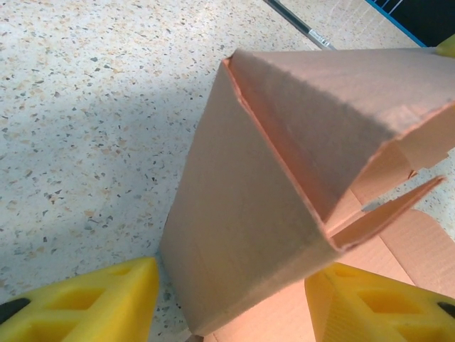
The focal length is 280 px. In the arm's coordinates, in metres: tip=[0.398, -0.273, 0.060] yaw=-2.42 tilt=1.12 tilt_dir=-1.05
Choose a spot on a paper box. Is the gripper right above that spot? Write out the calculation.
Paper box: at (307, 135)
Going straight down, the gripper lands at: (231, 272)
Error right in the image ≈ -0.010 m, after correcting for the viewing angle (in raw pixels, the point is right of the landing spot)
Error up in the image ≈ 0.008 m
Image right, in the arm's axes = (cos(yaw), sin(yaw)) = (cos(-2.42), sin(-2.42)) = (-0.751, -0.661)
Image up, in the arm's axes = (-sin(yaw), cos(yaw)) = (0.661, -0.751)
Move = error right × image right + error up × image up = -0.010 × (-0.751, -0.661) + 0.008 × (0.661, -0.751) = (0.013, 0.001) m
Goal = tip + move = (0.398, -0.273) + (0.013, 0.001) = (0.411, -0.272) m
Length of the move = √(0.013² + 0.001²) = 0.013 m
Lined up (within 0.02 m)? 0.013 < 0.02, so yes
